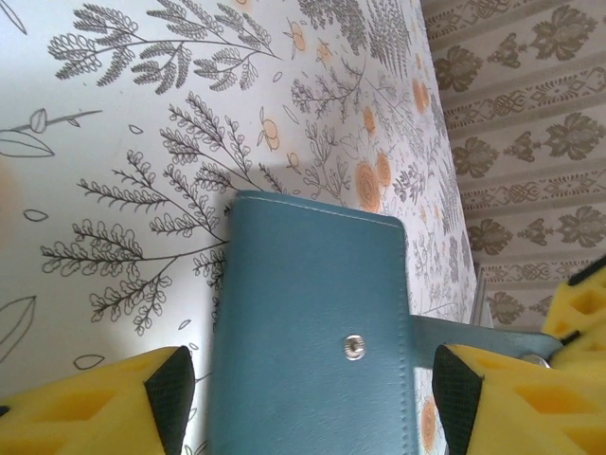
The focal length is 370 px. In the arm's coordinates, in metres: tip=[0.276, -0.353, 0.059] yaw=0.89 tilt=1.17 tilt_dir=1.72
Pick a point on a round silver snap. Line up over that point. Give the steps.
Round silver snap: at (354, 341)
Going straight down, the gripper lands at: (196, 359)
Error right in the image ≈ 0.044 m
Error up in the image ≈ 0.005 m
Image right, in the arm's axes = (cos(yaw), sin(yaw)) = (cos(0.89), sin(0.89)) = (0.629, 0.777)
Image up, in the arm's axes = (-sin(yaw), cos(yaw)) = (-0.777, 0.629)
Move = error right × image right + error up × image up = 0.044 × (0.629, 0.777) + 0.005 × (-0.777, 0.629) = (0.024, 0.037) m
Target = tip + move = (0.276, -0.353) + (0.024, 0.037) = (0.300, -0.316) m
Distance to move = √(0.024² + 0.037²) = 0.044 m
Already lined up (within 0.02 m)? 0.044 ≥ 0.02, so no
